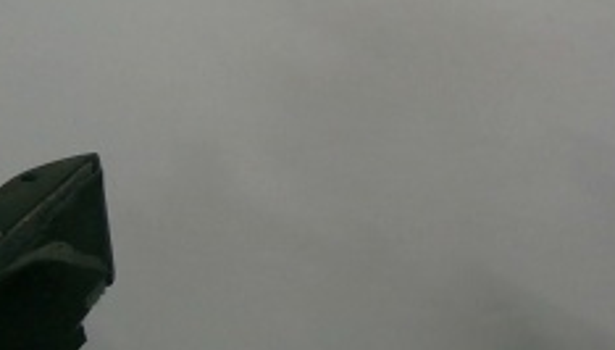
Between the spot at (216, 293) and the spot at (64, 103), what's closest to the camera?
That would be the spot at (216, 293).
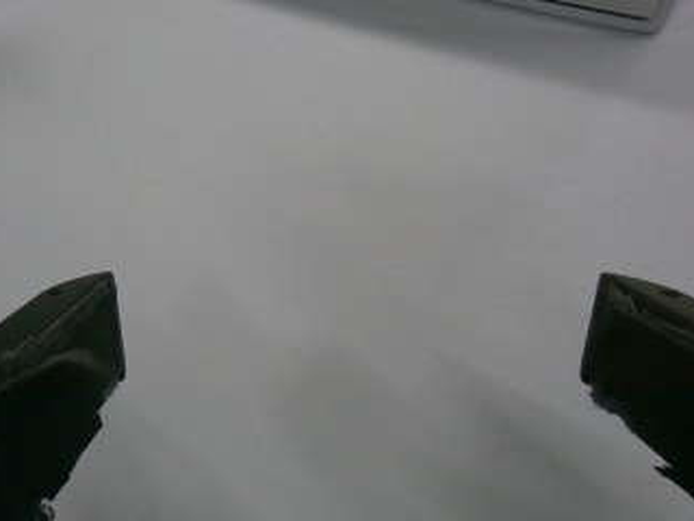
Between the spot at (79, 70) and the spot at (343, 422), what's closest to the camera?
That would be the spot at (343, 422).
